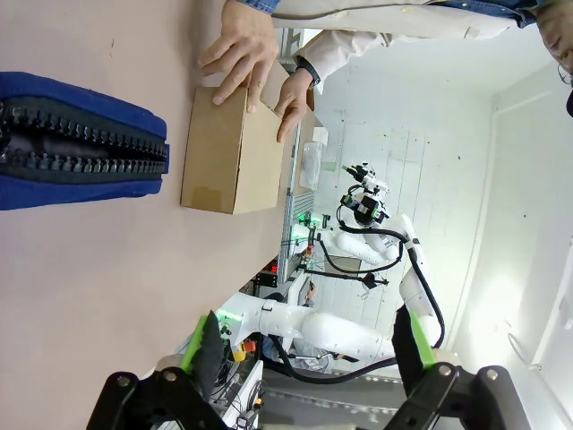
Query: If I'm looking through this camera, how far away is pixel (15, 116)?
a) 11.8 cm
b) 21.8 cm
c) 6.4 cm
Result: a
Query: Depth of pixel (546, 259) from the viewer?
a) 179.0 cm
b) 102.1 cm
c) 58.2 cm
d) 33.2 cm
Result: a
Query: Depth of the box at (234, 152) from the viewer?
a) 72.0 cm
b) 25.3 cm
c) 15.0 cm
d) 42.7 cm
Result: d
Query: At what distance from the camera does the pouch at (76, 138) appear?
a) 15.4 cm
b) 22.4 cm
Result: a
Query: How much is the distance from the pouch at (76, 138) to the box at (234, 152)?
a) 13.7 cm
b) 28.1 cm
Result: b
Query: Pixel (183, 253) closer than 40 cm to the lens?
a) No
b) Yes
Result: a
